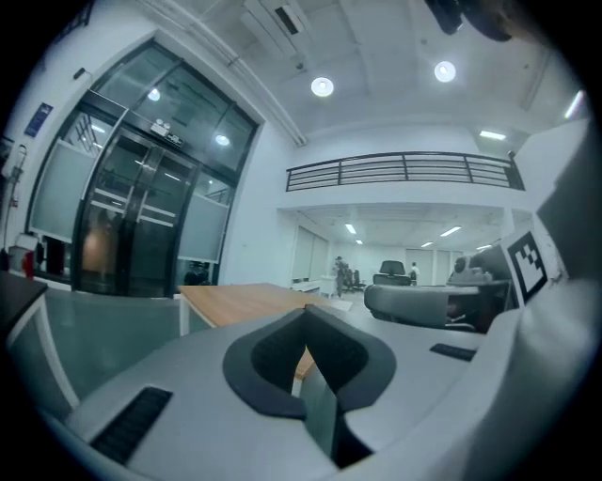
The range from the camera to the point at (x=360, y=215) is 3.74 metres.
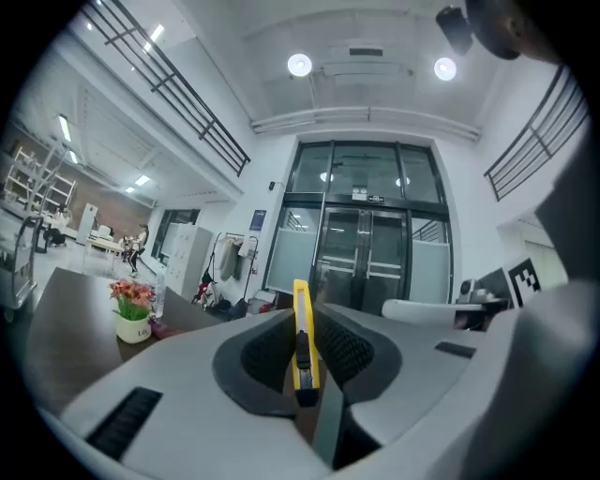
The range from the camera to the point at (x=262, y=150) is 3.25 metres.
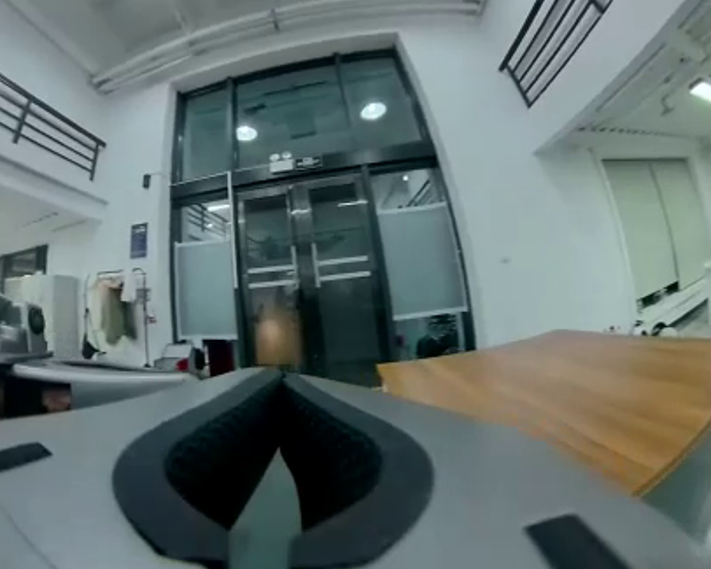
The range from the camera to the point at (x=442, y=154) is 2.74 metres.
